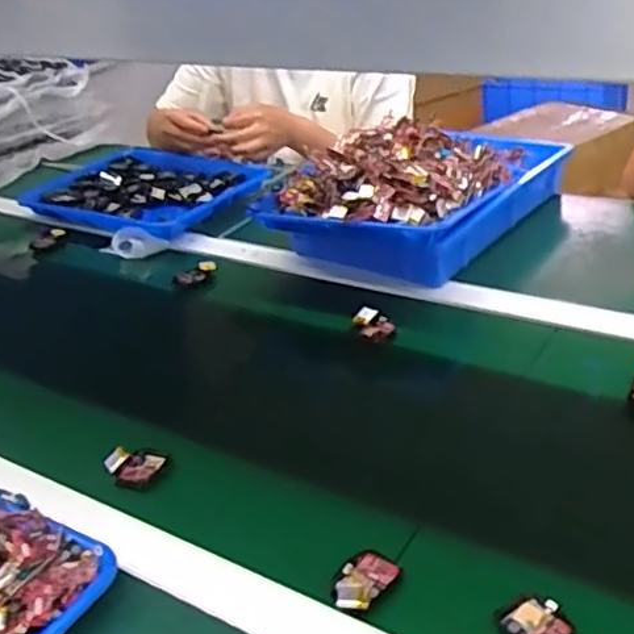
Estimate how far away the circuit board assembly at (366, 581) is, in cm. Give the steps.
Opposite edges: (387, 557), (336, 608)
Real span ≈ 5.0 cm
Apparent span = √((387 − 336)² + (608 − 557)²) = 72 px
Focal length ≈ 780 px
Depth = focal length × real span / apparent span = 780 × 5.0 / 72 = 54.2 cm
